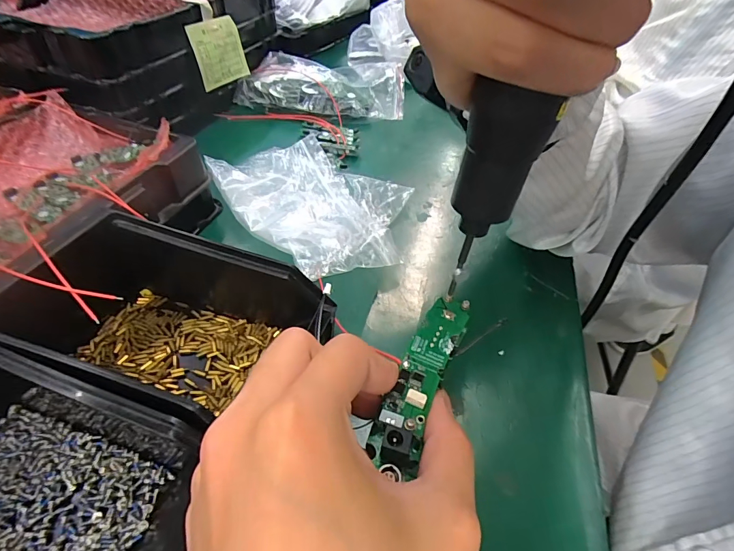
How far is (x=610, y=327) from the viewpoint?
0.721m

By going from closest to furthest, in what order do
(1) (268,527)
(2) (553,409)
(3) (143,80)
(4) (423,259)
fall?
(1) (268,527) < (2) (553,409) < (4) (423,259) < (3) (143,80)

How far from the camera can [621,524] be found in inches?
10.32

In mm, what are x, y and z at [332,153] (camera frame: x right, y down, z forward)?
(-43, -151, 487)

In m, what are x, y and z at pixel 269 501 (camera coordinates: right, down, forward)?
(-0.025, 0.059, 0.102)

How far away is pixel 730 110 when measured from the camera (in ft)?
0.602

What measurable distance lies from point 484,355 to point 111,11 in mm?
594

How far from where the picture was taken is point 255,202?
38.5cm

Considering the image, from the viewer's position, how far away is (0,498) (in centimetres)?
20.2

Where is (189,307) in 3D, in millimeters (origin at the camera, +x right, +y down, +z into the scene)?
(-139, 25, 305)

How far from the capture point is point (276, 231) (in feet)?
1.153

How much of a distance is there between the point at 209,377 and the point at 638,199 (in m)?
0.323

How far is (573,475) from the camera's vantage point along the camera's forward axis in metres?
0.235

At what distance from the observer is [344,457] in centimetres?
11.2

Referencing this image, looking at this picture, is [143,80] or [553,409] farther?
[143,80]

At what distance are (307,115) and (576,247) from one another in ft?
1.269

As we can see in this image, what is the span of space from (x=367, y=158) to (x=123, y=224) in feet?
0.998

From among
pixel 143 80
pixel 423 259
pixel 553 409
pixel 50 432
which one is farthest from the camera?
pixel 143 80

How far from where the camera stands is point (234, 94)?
21.45 inches

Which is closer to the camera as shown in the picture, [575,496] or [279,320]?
[575,496]

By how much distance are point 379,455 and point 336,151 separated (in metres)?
0.403

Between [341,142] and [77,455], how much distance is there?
1.368ft

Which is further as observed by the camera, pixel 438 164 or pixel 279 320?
pixel 438 164
